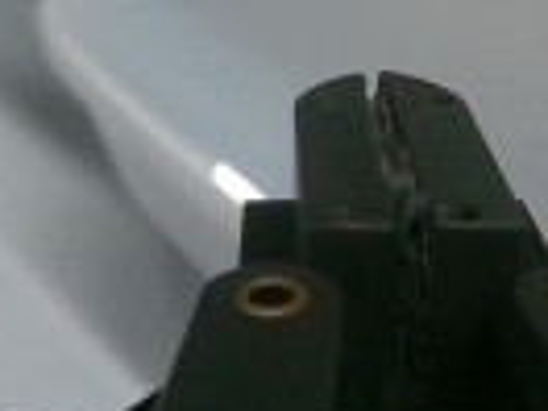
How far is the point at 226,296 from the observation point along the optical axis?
0.239ft

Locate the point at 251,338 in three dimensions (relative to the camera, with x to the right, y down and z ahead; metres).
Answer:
(-0.002, 0.010, 0.069)

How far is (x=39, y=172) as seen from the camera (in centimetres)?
26.3

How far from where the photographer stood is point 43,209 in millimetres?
255

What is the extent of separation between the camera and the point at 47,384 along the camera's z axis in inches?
8.81

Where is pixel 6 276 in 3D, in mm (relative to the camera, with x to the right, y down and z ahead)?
(-70, 18, 244)

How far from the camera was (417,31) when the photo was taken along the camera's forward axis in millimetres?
169

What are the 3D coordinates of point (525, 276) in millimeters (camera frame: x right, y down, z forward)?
(20, 6, 74)

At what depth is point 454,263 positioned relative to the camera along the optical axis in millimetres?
77

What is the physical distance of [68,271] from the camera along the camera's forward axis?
24.2 centimetres

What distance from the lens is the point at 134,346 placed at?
0.741 feet

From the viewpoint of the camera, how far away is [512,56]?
0.163 meters

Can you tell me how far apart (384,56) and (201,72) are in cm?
3.4

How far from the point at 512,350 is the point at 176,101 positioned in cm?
10.5
